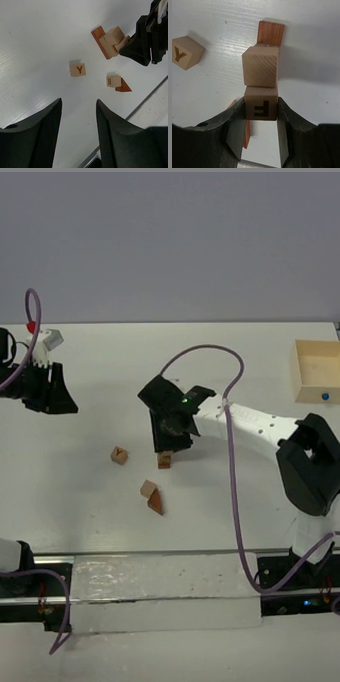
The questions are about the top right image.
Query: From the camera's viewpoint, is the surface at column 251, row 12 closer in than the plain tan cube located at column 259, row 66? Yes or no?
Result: No.
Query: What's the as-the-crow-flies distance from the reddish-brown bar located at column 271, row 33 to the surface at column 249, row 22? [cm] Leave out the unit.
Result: 3.4
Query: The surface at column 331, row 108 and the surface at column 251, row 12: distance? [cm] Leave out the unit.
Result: 18.1
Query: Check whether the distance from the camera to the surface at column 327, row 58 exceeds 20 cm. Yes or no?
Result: No.
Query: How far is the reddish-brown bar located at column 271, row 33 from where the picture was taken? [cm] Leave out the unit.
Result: 16.0
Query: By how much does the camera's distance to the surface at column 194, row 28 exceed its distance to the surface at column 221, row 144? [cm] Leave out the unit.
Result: 12.4
